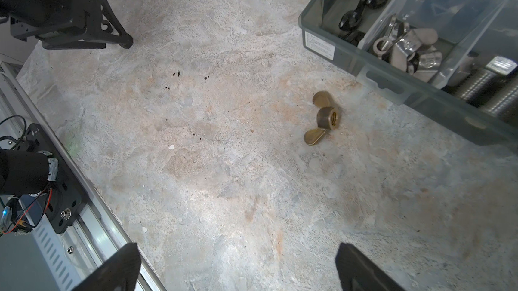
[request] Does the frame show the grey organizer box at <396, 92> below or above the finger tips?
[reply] The grey organizer box at <396, 92> appears above the finger tips in the frame.
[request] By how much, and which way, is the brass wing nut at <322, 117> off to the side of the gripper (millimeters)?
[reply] I'd say 92 mm to the right.
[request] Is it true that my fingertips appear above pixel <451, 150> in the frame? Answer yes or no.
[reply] No.
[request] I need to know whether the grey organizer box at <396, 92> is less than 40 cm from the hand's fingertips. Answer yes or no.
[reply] Yes.
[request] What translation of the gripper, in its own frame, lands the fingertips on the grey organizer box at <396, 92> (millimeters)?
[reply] The gripper should go 148 mm to the right, 39 mm up and 120 mm forward.
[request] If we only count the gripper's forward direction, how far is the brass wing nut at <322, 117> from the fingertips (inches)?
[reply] 5.4 in from the fingertips.
